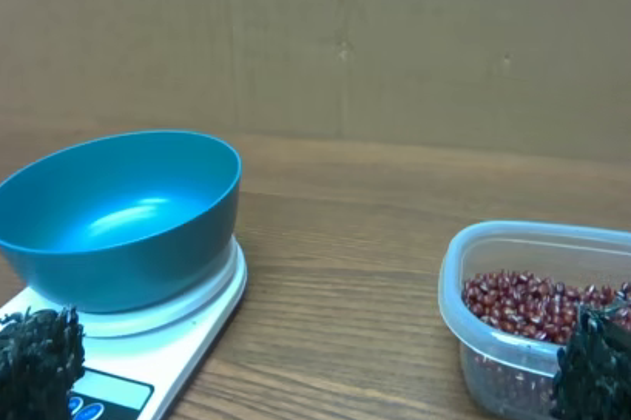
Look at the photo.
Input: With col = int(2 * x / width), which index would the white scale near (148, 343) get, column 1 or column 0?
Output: Column 0
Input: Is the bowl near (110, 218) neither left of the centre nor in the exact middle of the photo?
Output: No
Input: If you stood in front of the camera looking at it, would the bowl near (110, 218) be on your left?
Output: No
